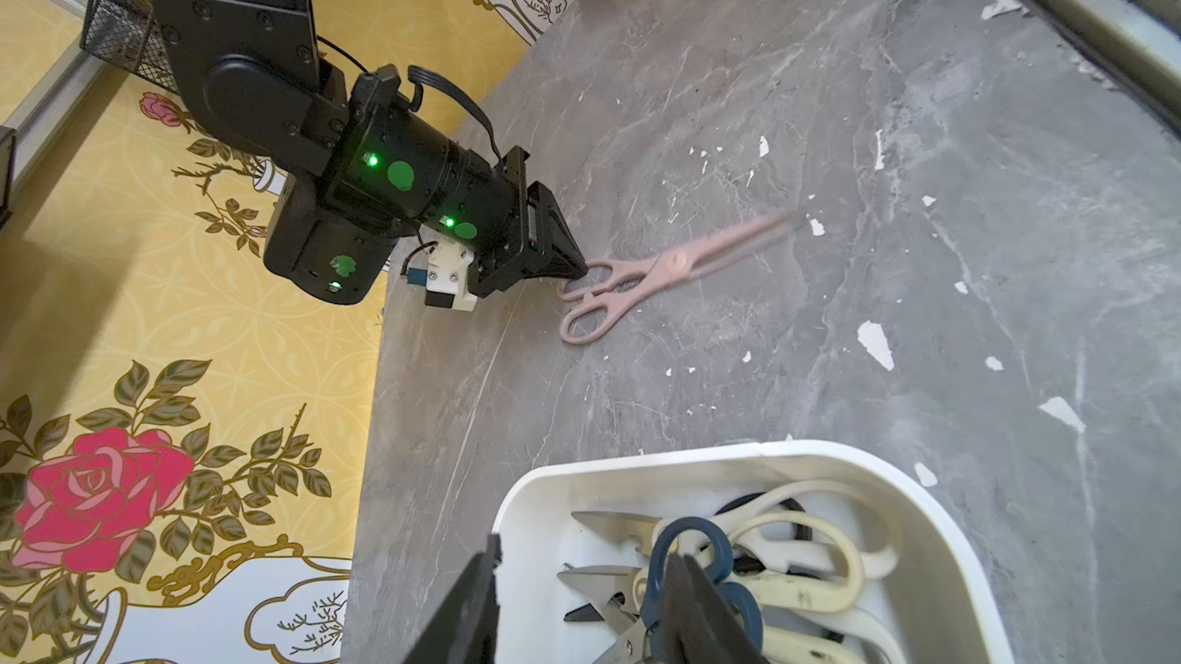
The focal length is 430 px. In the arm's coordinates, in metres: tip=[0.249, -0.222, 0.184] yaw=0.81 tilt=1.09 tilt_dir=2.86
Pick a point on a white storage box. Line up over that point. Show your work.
White storage box: at (934, 604)
Where the gripper would land: (798, 559)
Gap right in the picture ≈ 0.046 m
Gap up in the picture ≈ -0.015 m
Picture right, in the arm's axes = (cos(yaw), sin(yaw)) = (cos(0.81), sin(0.81)) = (0.689, 0.724)
Picture up, in the arm's axes = (-sin(yaw), cos(yaw)) = (-0.724, 0.689)
Move = gap right × picture right + gap up × picture up = 0.046 × (0.689, 0.724) + (-0.015) × (-0.724, 0.689) = (0.043, 0.023) m
New position = tip + move = (0.249, -0.222) + (0.043, 0.023) = (0.292, -0.199) m
Distance to move = √(0.043² + 0.023²) = 0.049 m
Lined up to begin with (within 0.02 m)? 0.049 ≥ 0.02, so no
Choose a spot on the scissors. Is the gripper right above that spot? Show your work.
Scissors: at (688, 261)
Where the gripper would land: (798, 559)
Gap right in the picture ≈ -0.045 m
Gap up in the picture ≈ 0.186 m
Picture right, in the arm's axes = (cos(yaw), sin(yaw)) = (cos(0.81), sin(0.81)) = (0.689, 0.724)
Picture up, in the arm's axes = (-sin(yaw), cos(yaw)) = (-0.724, 0.689)
Move = gap right × picture right + gap up × picture up = -0.045 × (0.689, 0.724) + 0.186 × (-0.724, 0.689) = (-0.166, 0.096) m
New position = tip + move = (0.249, -0.222) + (-0.166, 0.096) = (0.083, -0.126) m
Distance to move = √((-0.166)² + 0.096²) = 0.192 m
Lined up (within 0.02 m)? 0.192 ≥ 0.02, so no
